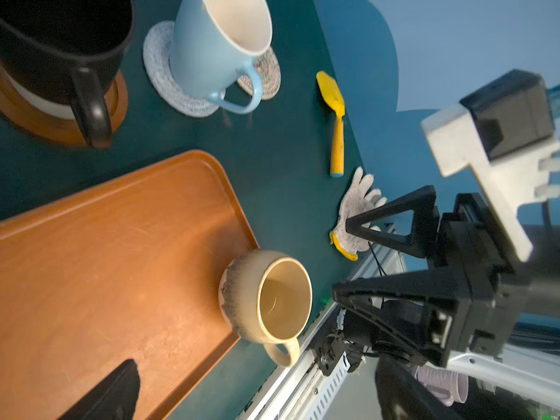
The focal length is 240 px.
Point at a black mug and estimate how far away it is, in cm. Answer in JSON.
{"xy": [94, 25], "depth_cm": 19.4}
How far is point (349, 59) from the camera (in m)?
0.498
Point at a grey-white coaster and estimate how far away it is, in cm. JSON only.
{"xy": [195, 107], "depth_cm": 29.2}
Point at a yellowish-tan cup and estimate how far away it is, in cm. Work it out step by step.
Location: (278, 285)
Edge pixels: (218, 294), (309, 315)
Size in pixels = sqrt((309 - 218)^2 + (315 - 294)^2) = 93 px
Actual size: about 11.0 cm
Depth = focal length * actual size / size in pixels = 240 * 11.0 / 93 = 28.4 cm
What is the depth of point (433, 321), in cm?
14.3
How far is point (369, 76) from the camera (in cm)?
49.3
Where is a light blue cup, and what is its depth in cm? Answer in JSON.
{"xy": [209, 41], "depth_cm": 21.2}
